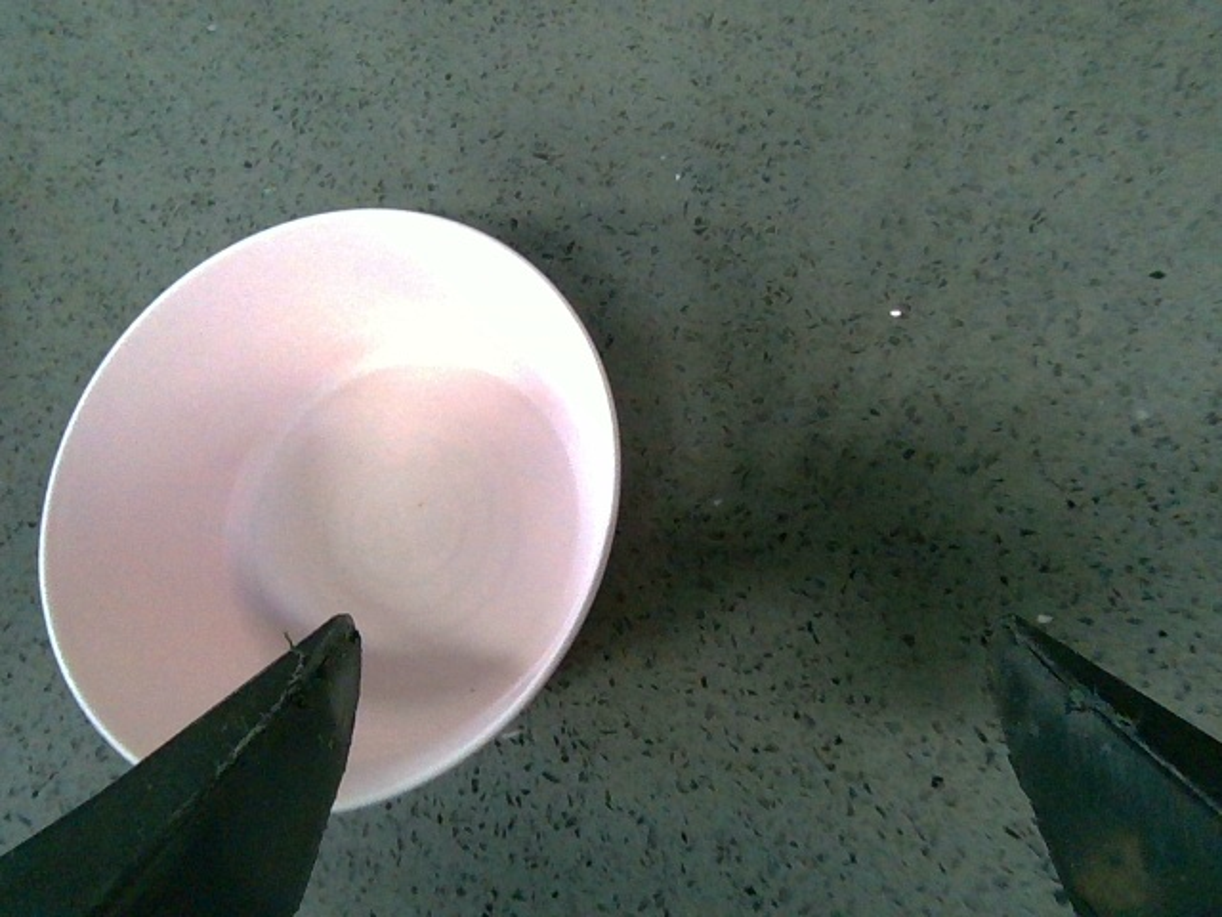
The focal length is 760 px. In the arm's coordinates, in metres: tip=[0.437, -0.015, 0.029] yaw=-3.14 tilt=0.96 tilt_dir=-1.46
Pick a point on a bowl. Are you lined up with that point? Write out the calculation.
Bowl: pixel (327, 488)
Where the gripper would land if it went straight down: (695, 706)
Gap right in the picture ≈ -0.088 m
Gap up in the picture ≈ 0.051 m
Picture right, in the arm's axes = (cos(yaw), sin(yaw)) = (cos(-3.14), sin(-3.14)) = (-1.000, -0.002)
Picture up, in the arm's axes = (-sin(yaw), cos(yaw)) = (0.002, -1.000)
Move = gap right × picture right + gap up × picture up = -0.088 × (-1.000, -0.002) + 0.051 × (0.002, -1.000) = (0.088, -0.051) m
New position = tip + move = (0.437, -0.015) + (0.088, -0.051) = (0.525, -0.066) m
Length of the move = √(0.088² + (-0.051)²) = 0.102 m
Lined up (within 0.02 m)? 0.102 ≥ 0.02, so no
